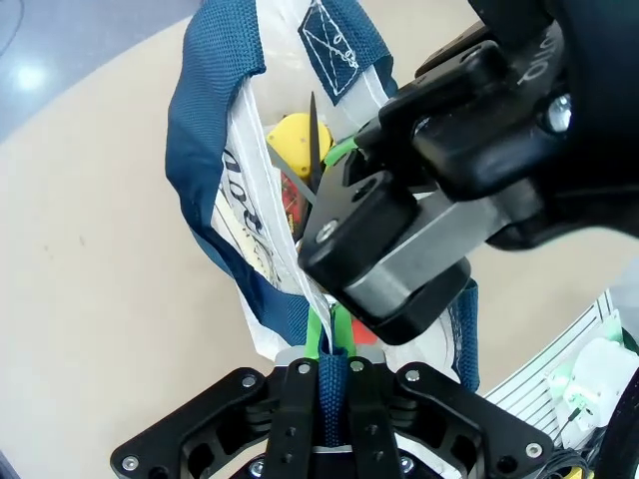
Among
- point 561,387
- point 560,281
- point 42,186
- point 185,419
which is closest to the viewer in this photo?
point 185,419

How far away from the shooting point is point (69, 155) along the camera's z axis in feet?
1.157

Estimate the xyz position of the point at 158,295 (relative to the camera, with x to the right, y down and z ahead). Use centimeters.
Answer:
(-17.6, 5.7, 36.7)

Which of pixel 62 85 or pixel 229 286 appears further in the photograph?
pixel 62 85

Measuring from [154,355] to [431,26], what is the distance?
52.3 cm

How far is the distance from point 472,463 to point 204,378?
354 mm

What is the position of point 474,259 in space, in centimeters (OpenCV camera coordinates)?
(18.2, 1.9, 39.7)

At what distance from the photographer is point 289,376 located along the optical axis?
0.105 meters

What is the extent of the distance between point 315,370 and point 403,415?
0.032m

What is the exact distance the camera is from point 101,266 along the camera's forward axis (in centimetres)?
36.0

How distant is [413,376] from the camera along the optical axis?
104mm

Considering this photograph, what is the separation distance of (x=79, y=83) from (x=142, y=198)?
0.607 feet

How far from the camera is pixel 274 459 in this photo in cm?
7.3

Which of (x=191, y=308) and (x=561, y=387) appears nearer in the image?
(x=191, y=308)

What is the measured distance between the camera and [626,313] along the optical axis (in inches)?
21.74

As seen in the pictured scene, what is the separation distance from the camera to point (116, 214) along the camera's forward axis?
1.183 feet

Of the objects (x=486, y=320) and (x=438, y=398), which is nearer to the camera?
(x=438, y=398)

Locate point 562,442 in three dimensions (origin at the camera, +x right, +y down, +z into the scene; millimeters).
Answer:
(519, 424, 562)

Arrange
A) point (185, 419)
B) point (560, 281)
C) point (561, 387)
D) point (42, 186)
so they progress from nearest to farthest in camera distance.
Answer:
1. point (185, 419)
2. point (42, 186)
3. point (560, 281)
4. point (561, 387)

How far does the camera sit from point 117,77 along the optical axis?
1.168ft

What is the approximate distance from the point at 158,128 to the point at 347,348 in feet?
1.141

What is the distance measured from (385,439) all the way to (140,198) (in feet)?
1.210

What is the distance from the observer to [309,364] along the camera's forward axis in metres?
0.111
